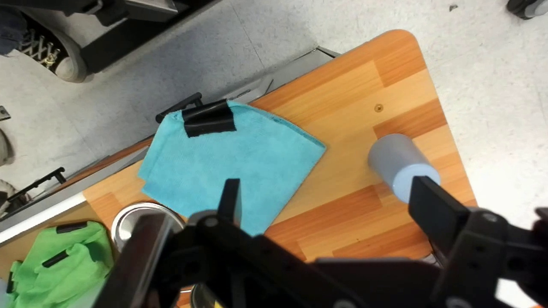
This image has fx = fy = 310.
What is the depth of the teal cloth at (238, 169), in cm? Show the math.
True size ≈ 15.9 cm
Edge pixels: (158, 129), (291, 196)
Apparent size = √((291 − 158)² + (196 − 129)²) = 149 px
Distance from the camera = focal length × true size ÷ apparent size = 310 × 15.9 ÷ 149 = 33.1 cm
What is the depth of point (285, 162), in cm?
33.0
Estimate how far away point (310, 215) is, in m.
0.358
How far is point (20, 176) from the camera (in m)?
1.097
